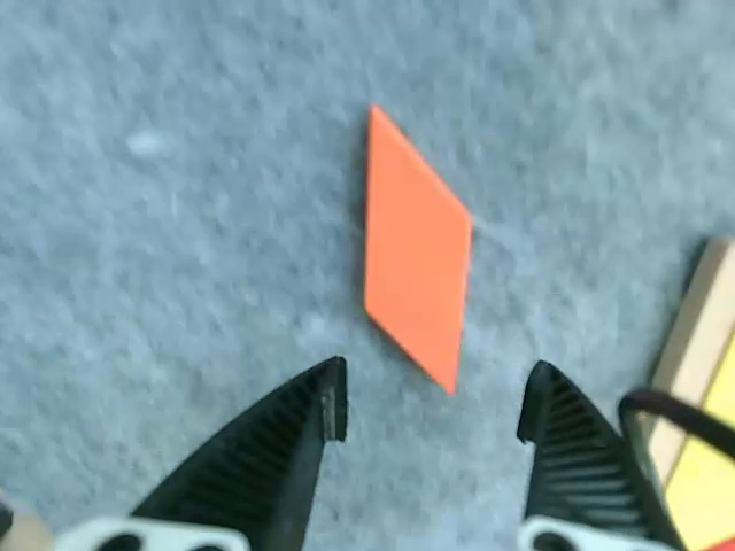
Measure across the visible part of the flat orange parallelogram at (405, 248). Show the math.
Actual span ≈ 2.6 cm
Endpoints: (364, 248), (470, 250)
Span in the image = √((470 − 364)² + (250 − 248)²) = 106 px
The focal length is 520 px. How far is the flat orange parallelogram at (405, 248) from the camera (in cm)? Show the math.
Distance from the camera = focal length × actual span / span in the image = 520 × 2.6 / 106 = 12.8 cm
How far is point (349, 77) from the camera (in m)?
0.120
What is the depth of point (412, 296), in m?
0.131
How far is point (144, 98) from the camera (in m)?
0.123
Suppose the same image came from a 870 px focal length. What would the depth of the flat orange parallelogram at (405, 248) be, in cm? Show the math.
Distance from the camera = focal length × actual span / span in the image = 870 × 2.6 / 106 = 21.3 cm
